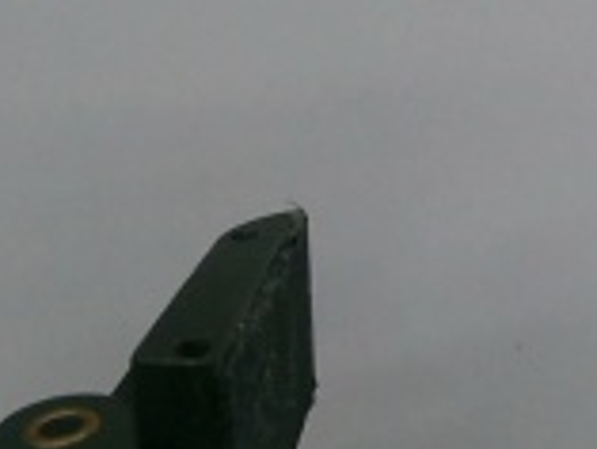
A straight line from the surface at (454, 317) to the surface at (572, 317) would be 2.3 cm long.
The surface at (351, 439) has a depth from the camera of 14.5 cm.
distance from the surface at (538, 405) to the surface at (325, 108) is roughly 8.3 cm
The surface at (325, 108) has a depth from the camera of 19.0 cm.
The image puts the surface at (363, 294) at a depth of 16.2 cm.
The segment joining the surface at (363, 294) and the surface at (351, 439) has a length of 2.9 cm.
Judging by eye, the surface at (538, 405) is 14.6 cm from the camera.
The surface at (496, 237) is at a depth of 16.7 cm.
